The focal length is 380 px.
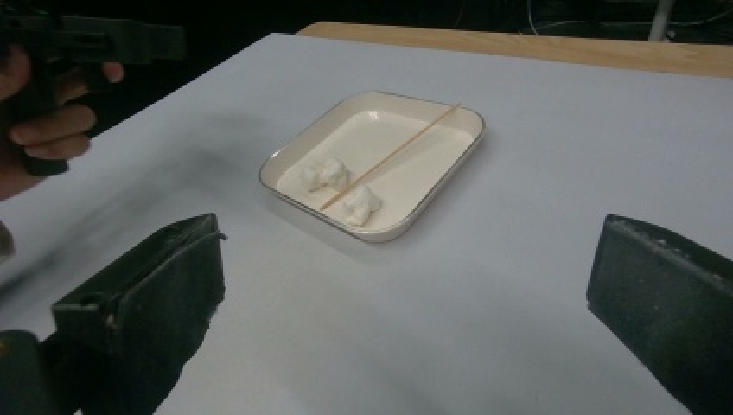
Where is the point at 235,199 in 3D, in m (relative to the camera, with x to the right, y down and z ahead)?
(-0.114, -0.006, 0.328)

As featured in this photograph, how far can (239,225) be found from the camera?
0.30 m

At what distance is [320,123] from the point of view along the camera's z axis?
0.35m

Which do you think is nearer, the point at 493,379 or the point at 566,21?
the point at 493,379

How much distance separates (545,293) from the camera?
0.20 metres

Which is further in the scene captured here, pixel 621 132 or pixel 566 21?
pixel 566 21

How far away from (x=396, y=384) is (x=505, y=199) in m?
0.14

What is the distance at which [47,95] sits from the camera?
24.7 centimetres

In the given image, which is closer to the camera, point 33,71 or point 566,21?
point 33,71

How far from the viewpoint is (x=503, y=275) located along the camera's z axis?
0.22 m

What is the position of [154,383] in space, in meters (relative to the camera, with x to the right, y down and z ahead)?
(-0.036, 0.030, 0.063)

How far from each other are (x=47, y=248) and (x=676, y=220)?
49.2cm

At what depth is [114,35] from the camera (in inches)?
9.52

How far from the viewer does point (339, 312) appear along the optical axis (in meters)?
0.23

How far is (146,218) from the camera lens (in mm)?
341

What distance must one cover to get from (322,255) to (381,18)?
1395mm

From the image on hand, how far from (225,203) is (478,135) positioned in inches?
8.59

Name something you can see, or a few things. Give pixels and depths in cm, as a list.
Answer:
- tray (381,234): 24.0 cm
- lumps (324,170): 29.8 cm
- stick (393,154): 31.6 cm
